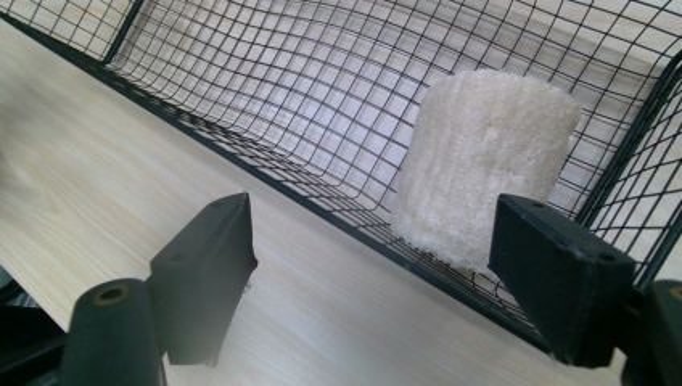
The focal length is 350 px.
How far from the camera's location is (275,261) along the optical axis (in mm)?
225

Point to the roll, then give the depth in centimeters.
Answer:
[483, 161], 13.4 centimeters

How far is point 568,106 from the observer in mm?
134

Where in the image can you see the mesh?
(264,97)

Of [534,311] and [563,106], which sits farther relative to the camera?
[563,106]

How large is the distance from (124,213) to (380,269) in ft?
0.674

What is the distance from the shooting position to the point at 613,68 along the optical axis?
17.8 cm

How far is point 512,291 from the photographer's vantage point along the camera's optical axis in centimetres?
8.7

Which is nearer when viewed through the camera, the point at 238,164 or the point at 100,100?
the point at 238,164

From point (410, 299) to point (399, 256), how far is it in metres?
0.084

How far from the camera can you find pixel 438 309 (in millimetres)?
190

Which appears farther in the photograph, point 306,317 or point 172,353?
point 306,317

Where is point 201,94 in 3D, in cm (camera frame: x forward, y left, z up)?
(26.4, 10.5, 7.5)

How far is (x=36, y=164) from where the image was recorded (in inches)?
12.33

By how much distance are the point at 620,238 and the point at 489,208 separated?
0.087 metres

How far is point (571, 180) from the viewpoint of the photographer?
177 millimetres

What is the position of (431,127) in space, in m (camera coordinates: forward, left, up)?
(0.148, -0.039, 0.027)

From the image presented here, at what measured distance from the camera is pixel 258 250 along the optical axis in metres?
0.230

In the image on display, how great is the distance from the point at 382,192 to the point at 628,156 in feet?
0.406
